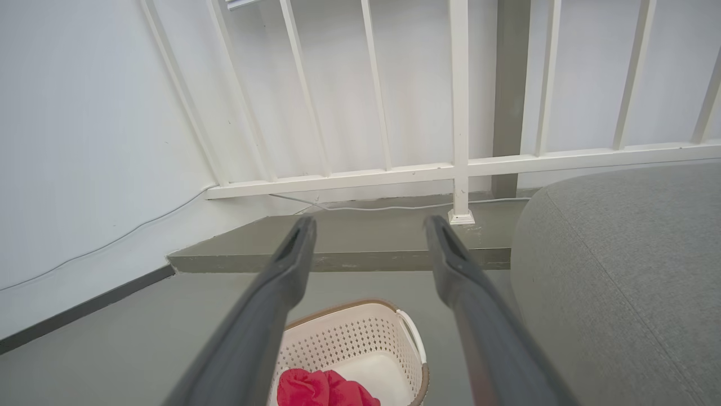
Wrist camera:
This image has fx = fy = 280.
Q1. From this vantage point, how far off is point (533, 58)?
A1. roughly 77.5 cm

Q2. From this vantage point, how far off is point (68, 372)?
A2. roughly 67.6 cm

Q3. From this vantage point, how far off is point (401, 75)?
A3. roughly 90.3 cm

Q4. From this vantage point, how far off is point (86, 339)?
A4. roughly 77.7 cm

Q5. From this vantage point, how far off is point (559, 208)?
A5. roughly 40.4 cm

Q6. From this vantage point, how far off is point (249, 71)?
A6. roughly 95.0 cm

